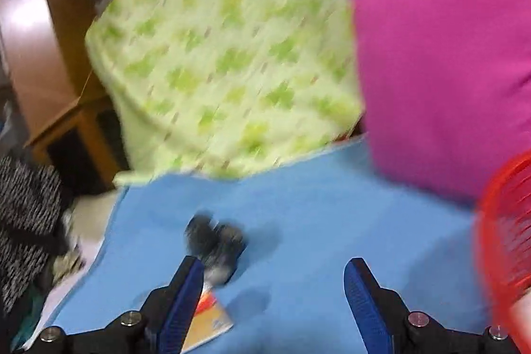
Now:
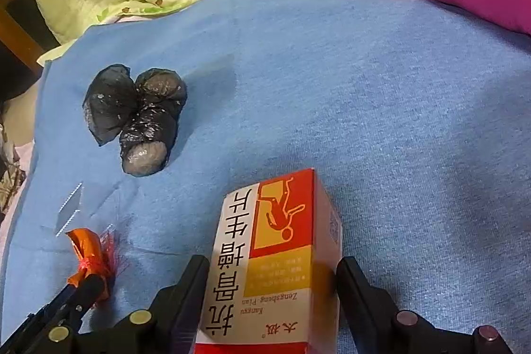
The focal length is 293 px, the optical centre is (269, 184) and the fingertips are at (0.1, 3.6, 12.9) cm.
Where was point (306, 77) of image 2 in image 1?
[324, 238]
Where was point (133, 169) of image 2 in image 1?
[208, 280]
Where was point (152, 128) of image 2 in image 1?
[224, 258]
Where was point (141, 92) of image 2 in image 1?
[219, 234]
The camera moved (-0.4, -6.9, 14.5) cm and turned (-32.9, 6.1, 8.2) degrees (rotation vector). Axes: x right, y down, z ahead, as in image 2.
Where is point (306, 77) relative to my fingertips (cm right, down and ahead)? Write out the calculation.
Match in image 1: (324, 238)
Lens distortion: too large to triangulate
Depth ≈ 23.6 cm
Right of the camera ≈ 3.2 cm
Down from the camera ≈ -9.1 cm
From the fingertips = (right, down, depth) − fingertips = (3.2, -9.1, 23.6) − (0.1, 3.6, 12.9) = (3.1, -12.7, 10.7) cm
Between the fingers? no
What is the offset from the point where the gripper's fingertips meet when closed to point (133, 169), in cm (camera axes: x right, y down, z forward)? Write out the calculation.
Match in image 1: (208, 280)
Lens distortion: too large to triangulate
Depth ≈ 25.7 cm
Right of the camera ≈ -13.0 cm
Down from the camera ≈ -1.4 cm
From the fingertips = (right, down, depth) − fingertips = (-13.0, -1.4, 25.7) − (0.1, 3.6, 12.9) = (-13.1, -5.0, 12.8) cm
Between the fingers? no
